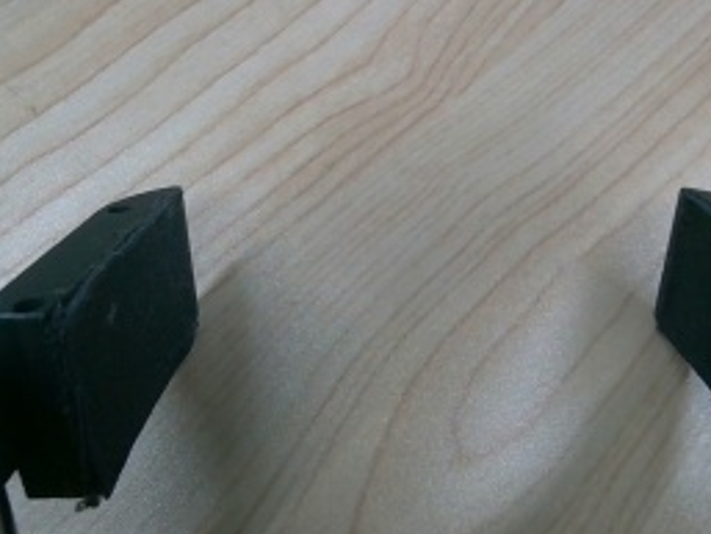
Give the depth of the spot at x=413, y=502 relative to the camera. 91 millimetres
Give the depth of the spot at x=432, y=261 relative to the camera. 105 millimetres
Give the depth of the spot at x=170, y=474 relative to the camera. 94 millimetres
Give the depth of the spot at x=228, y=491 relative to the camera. 93 millimetres
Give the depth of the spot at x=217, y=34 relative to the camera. 125 millimetres
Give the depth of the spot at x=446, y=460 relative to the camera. 93 millimetres
